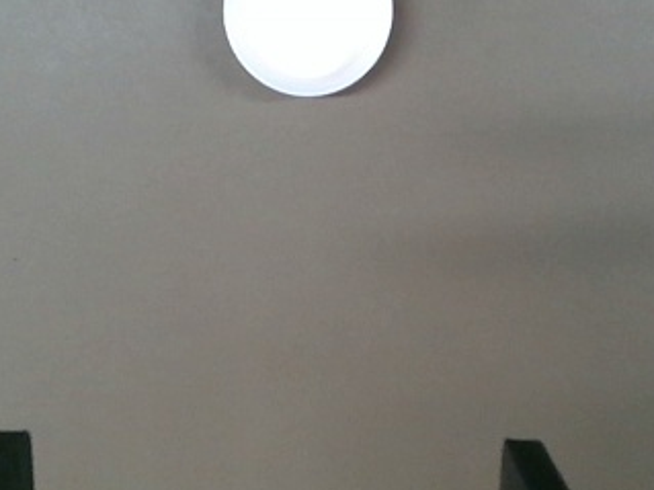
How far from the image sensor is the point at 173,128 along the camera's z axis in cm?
60.6

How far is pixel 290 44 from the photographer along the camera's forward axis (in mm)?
589

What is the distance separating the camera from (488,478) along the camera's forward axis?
2.208 feet

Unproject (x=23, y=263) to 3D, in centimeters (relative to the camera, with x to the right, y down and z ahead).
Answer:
(-24.1, 1.4, 63.0)

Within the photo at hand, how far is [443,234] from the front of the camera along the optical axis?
626mm

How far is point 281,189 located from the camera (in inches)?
24.30

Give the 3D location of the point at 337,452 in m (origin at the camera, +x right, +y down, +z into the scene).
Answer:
(0.008, 0.169, 0.668)

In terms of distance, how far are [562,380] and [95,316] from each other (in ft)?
1.247

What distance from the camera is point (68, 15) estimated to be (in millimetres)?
585

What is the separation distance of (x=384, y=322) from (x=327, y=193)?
0.114 metres

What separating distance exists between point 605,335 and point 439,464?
0.171 meters

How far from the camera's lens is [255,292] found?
636 millimetres

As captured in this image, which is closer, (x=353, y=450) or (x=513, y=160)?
(x=513, y=160)

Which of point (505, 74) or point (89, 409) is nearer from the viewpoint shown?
point (505, 74)

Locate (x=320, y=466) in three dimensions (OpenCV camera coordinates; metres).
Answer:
(-0.005, 0.182, 0.671)

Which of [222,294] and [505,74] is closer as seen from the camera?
[505,74]

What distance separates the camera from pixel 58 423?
66.2cm

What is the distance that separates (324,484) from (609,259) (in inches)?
11.65

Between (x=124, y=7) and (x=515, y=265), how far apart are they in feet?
1.187

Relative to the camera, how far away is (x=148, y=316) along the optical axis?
0.640 m

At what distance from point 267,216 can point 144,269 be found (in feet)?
0.351
